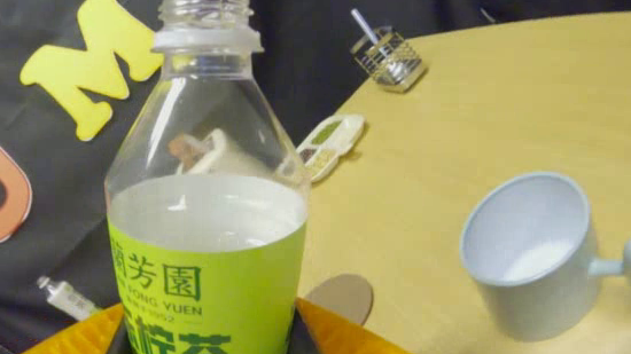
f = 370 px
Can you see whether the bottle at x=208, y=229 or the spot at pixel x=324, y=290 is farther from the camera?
the spot at pixel x=324, y=290
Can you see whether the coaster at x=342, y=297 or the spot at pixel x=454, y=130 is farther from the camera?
the spot at pixel x=454, y=130
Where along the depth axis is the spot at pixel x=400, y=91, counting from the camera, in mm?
around 624 mm
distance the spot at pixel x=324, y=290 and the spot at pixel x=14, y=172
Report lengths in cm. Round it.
around 77 cm
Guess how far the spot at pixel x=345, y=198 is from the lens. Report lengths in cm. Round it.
around 48 cm
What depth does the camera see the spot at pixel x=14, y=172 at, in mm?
around 647 mm
